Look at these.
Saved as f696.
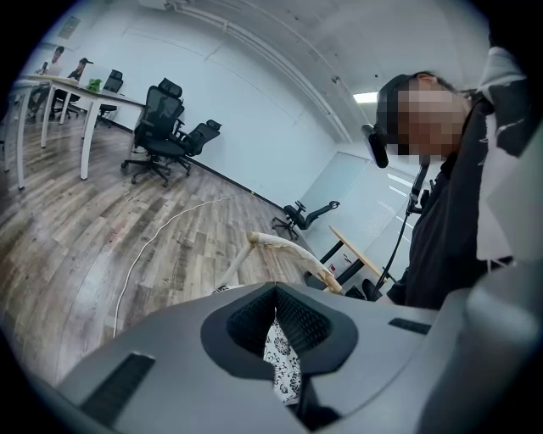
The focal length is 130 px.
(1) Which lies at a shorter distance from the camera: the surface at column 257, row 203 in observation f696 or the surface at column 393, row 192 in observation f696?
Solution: surface at column 393, row 192 in observation f696
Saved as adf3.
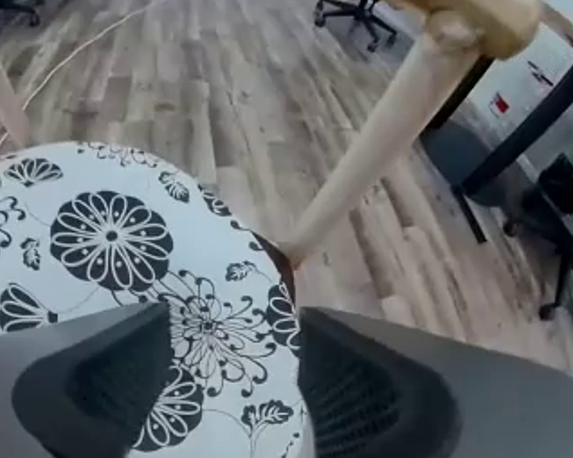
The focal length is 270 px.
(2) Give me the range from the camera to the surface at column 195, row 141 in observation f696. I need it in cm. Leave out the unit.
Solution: 183
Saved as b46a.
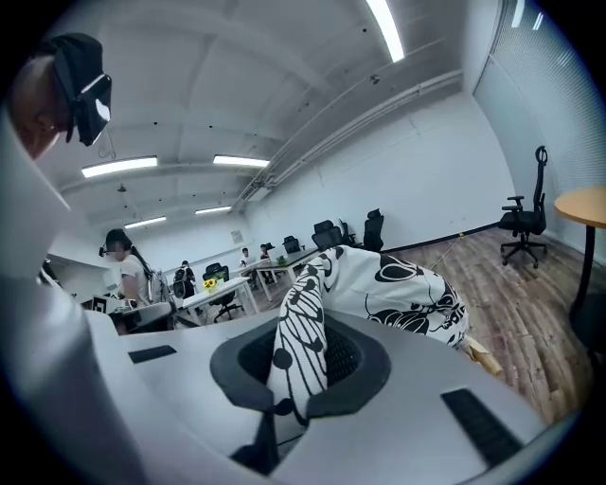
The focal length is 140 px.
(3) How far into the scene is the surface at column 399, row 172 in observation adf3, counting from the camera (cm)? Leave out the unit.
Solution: 103
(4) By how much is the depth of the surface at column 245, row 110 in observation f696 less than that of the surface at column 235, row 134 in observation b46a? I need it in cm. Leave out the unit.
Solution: 46
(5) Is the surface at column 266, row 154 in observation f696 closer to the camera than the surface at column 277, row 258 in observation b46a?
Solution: no
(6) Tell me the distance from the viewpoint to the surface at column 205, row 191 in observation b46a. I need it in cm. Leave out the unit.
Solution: 477
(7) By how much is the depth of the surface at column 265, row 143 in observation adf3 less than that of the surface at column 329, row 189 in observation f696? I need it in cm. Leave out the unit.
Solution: 208
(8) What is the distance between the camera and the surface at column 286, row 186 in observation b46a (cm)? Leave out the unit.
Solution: 500
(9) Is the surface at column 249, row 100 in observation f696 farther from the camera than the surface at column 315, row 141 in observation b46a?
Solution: no
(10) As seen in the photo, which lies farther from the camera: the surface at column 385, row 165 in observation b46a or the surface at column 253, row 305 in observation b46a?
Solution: surface at column 385, row 165 in observation b46a
